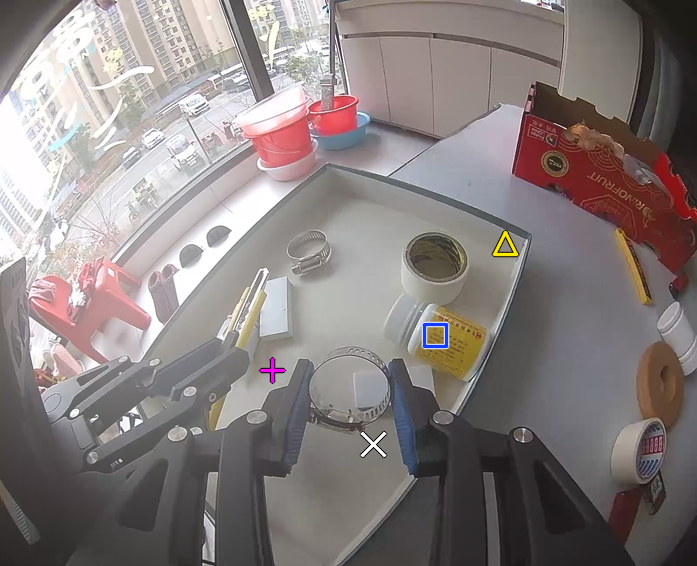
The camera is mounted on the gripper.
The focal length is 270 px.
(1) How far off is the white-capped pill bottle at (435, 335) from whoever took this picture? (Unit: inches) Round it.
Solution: 6 inches
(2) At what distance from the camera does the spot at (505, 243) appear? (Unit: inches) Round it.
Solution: 7 inches
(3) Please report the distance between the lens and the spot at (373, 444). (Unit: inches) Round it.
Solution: 6 inches
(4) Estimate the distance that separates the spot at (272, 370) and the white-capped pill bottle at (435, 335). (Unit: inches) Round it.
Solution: 4 inches
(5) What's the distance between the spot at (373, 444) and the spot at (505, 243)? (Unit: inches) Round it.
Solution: 7 inches
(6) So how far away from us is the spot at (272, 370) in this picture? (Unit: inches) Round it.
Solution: 7 inches
